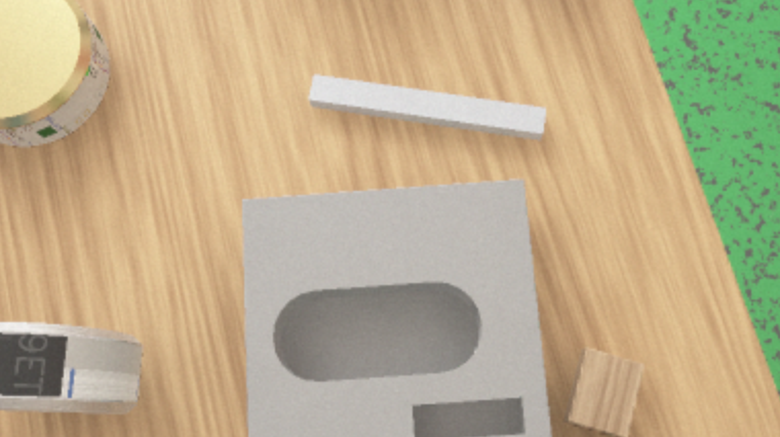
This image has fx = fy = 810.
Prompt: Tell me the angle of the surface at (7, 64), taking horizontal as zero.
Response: roughly 0 deg

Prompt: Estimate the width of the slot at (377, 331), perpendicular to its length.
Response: roughly 0.043 m

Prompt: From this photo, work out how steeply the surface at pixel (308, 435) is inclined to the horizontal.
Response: roughly 0 deg

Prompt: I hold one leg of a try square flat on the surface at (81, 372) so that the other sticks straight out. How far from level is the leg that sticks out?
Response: roughly 44 deg

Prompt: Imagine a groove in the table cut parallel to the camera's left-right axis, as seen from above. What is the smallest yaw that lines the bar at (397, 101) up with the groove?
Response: roughly 9 deg

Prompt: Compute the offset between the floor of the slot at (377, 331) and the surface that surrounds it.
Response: roughly 0.023 m

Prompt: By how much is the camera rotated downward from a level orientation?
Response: roughly 75 deg

